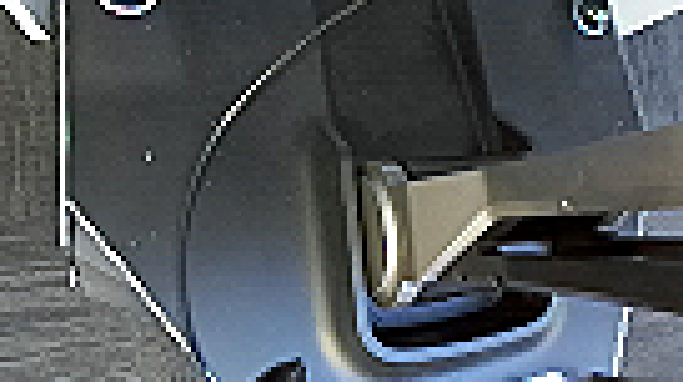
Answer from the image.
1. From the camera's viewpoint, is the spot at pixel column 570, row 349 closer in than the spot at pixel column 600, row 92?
yes
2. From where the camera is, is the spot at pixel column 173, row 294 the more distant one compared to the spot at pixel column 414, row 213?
yes
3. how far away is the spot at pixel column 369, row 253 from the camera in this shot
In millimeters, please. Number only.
372
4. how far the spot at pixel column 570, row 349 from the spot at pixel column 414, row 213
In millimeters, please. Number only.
277
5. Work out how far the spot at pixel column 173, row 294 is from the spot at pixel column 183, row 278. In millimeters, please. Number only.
14
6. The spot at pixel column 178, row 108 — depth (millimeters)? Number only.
396
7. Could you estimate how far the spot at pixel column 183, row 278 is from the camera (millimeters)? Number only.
367
